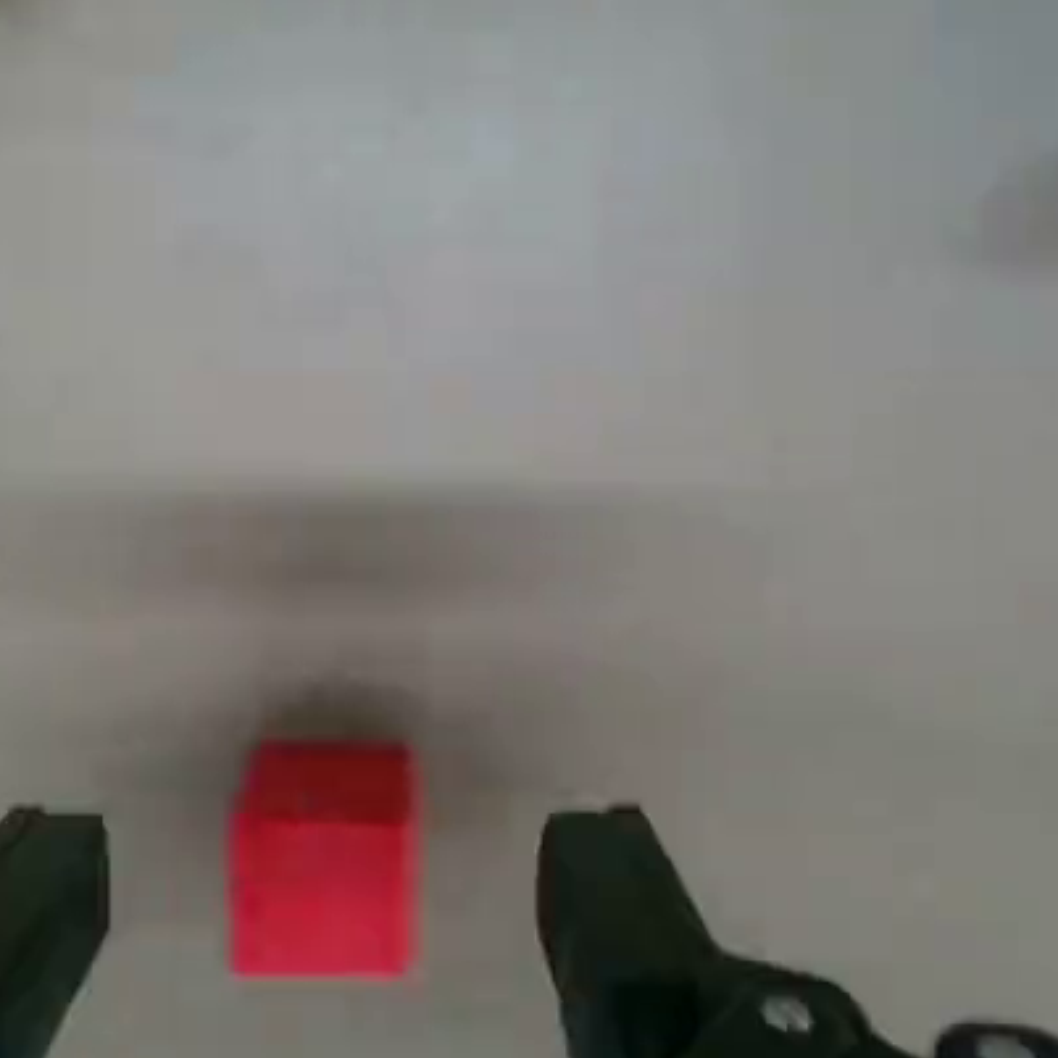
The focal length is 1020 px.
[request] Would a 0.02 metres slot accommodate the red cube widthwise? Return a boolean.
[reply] false
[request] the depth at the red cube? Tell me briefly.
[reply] Roughly 0.261 metres from the viewpoint.
